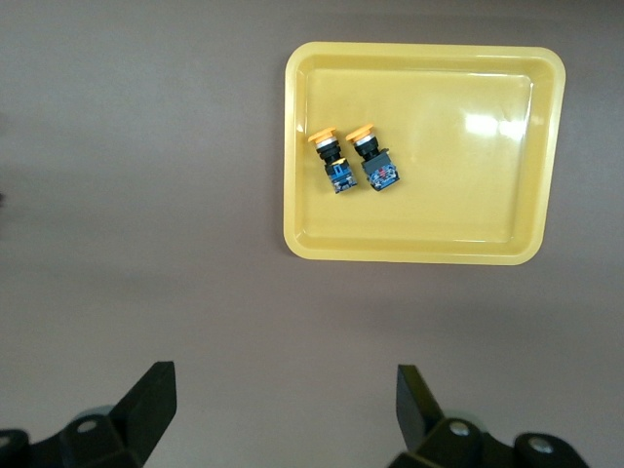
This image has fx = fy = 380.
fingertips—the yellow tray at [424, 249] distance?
The yellow tray at [424, 249] is 368 mm away.
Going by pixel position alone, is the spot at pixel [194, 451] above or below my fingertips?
The spot at pixel [194, 451] appears below the fingertips in the image.
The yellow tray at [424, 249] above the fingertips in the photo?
Yes.
